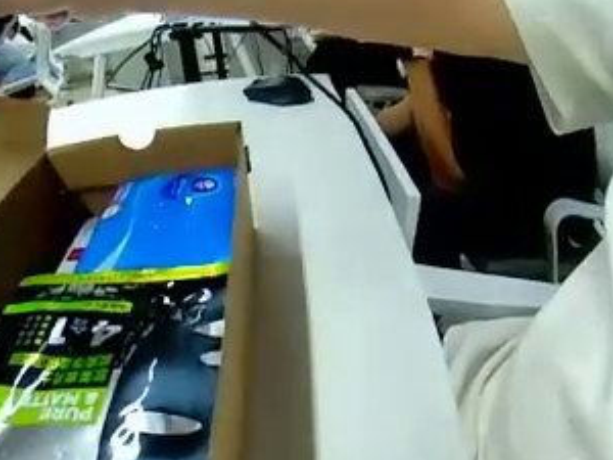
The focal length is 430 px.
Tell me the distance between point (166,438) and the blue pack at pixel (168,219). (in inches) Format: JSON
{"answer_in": 5.9}
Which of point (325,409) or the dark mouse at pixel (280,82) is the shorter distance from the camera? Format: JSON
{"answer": "point (325,409)"}
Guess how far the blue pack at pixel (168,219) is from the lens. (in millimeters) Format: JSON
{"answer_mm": 249}
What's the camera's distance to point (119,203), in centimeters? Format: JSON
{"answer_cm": 27.0}
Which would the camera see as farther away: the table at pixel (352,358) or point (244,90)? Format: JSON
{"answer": "point (244,90)"}
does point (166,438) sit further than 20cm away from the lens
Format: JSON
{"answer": false}
